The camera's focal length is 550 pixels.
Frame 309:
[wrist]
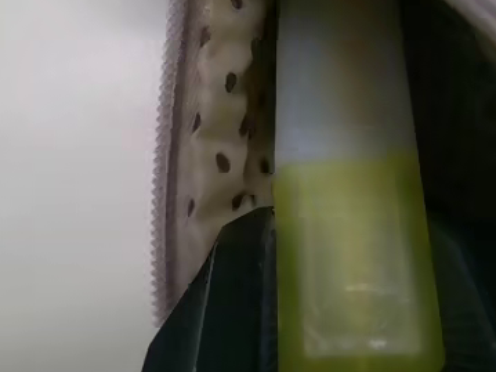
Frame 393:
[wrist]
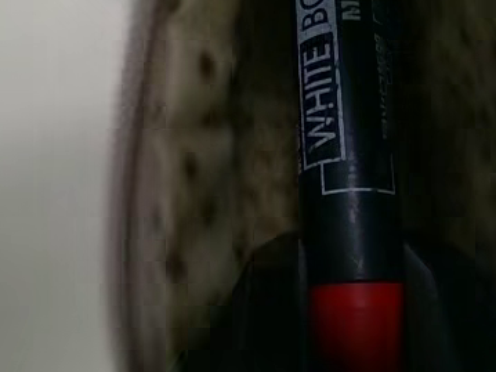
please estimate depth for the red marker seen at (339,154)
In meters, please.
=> 0.091 metres.
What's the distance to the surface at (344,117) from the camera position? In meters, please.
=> 0.092 metres.
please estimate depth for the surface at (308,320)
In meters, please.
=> 0.084 metres.
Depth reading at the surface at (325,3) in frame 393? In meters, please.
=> 0.097 metres.
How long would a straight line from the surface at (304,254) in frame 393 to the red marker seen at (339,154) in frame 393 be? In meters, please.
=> 0.018 metres.
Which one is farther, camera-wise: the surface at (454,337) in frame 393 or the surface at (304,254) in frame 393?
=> The surface at (304,254) in frame 393.
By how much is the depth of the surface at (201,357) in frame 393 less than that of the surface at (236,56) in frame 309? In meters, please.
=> 0.029 metres.
